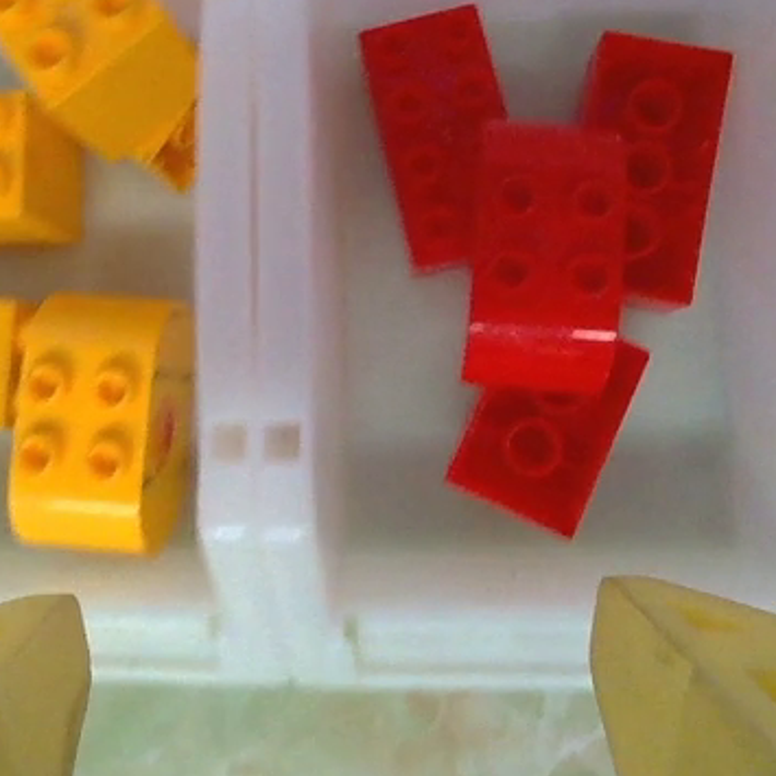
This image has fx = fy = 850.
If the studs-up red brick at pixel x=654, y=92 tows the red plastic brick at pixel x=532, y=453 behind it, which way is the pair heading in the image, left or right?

right

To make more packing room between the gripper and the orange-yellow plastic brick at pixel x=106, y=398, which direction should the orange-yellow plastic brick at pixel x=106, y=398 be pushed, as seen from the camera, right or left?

left

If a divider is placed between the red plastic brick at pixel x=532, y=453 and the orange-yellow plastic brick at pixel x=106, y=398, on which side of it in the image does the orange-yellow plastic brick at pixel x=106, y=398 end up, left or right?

left

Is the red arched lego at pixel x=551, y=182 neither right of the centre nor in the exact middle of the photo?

no

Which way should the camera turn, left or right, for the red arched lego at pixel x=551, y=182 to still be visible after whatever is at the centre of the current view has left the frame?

right

